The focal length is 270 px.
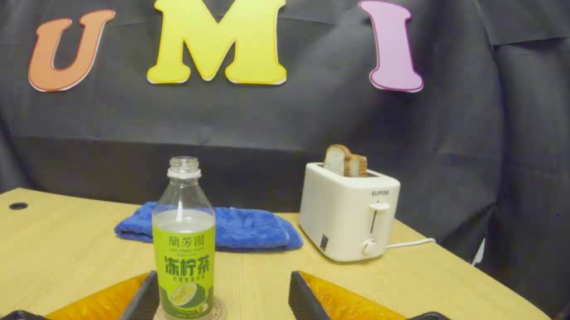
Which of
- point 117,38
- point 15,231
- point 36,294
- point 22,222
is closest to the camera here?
point 36,294

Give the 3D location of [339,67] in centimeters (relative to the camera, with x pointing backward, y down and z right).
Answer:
(-59.2, -24.6, 13.9)

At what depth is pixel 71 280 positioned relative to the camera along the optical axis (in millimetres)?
234

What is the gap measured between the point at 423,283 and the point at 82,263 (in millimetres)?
520

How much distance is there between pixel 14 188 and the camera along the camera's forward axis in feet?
1.706

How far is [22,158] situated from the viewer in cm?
52.1

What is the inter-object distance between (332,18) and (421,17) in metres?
0.279

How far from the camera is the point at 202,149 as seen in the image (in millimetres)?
580

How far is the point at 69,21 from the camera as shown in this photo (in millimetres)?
520

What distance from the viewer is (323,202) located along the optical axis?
0.452 metres

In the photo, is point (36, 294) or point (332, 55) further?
point (332, 55)

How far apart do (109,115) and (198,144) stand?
25.4 cm

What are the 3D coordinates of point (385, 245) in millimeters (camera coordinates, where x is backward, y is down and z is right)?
(-414, 161, 178)

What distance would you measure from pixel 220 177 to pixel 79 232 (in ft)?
1.116

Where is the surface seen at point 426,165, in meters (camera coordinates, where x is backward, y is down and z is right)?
(-0.637, 0.017, 0.381)

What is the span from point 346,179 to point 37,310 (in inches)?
18.72

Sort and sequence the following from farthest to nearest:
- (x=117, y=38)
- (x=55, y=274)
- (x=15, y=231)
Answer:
1. (x=117, y=38)
2. (x=15, y=231)
3. (x=55, y=274)

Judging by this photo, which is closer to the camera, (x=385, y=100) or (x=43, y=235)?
(x=43, y=235)

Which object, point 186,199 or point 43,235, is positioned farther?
point 43,235

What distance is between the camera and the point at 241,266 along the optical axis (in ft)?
1.225

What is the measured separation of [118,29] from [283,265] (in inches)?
30.25

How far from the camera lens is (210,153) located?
58.3cm

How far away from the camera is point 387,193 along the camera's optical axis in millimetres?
390
